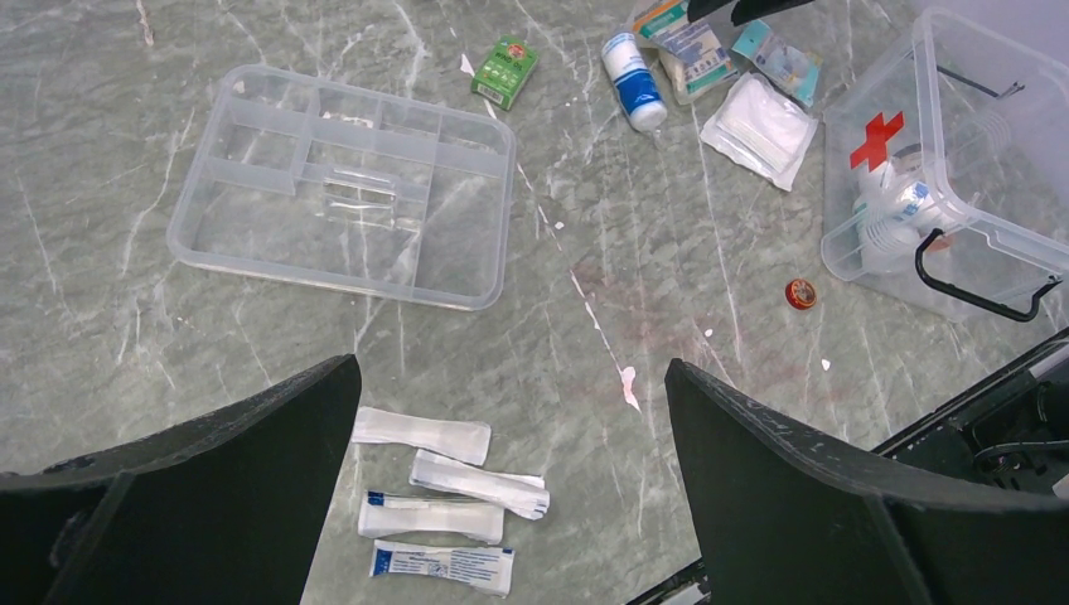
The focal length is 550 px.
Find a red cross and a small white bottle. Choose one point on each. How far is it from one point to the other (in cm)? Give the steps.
Red cross: at (881, 131), depth ≈ 44.9 cm
Small white bottle: at (622, 57), depth ≈ 47.1 cm
Gap across the image ≈ 22.5 cm
Depth gap = 47.1 - 44.9 = 2.2 cm
Straight-line distance = √(gap across the image² + depth gap²) = √(22.5² + 2.2²) = 22.6 cm
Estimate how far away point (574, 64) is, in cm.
49.0
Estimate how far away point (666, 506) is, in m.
0.36
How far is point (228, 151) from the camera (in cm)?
37.6
